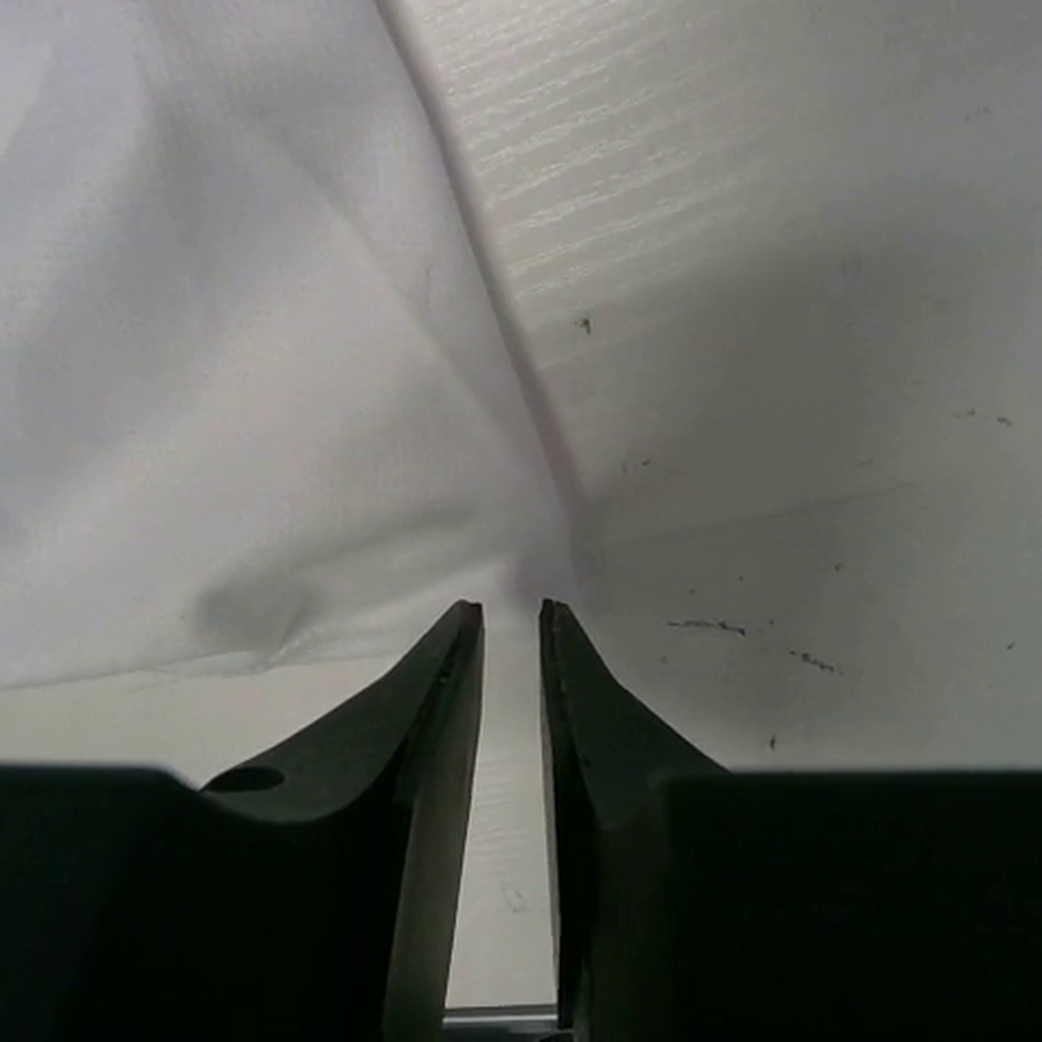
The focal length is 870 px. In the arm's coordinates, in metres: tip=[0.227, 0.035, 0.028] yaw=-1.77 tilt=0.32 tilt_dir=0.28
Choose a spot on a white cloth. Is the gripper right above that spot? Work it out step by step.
White cloth: pixel (181, 393)
Spot straight below the gripper: (531, 551)
Gap right in the picture ≈ -0.064 m
Gap up in the picture ≈ 0.029 m
Picture right, in the arm's axes = (cos(yaw), sin(yaw)) = (cos(-1.77), sin(-1.77)) = (-0.198, -0.980)
Picture up, in the arm's axes = (-sin(yaw), cos(yaw)) = (0.980, -0.198)
Move = gap right · picture right + gap up · picture up = -0.064 · (-0.198, -0.980) + 0.029 · (0.980, -0.198) = (0.041, 0.057) m
Goal = tip + move = (0.227, 0.035) + (0.041, 0.057) = (0.268, 0.092) m
Distance to move = √(0.041² + 0.057²) = 0.070 m
Lined up (within 0.02 m)? 0.070 ≥ 0.02, so no
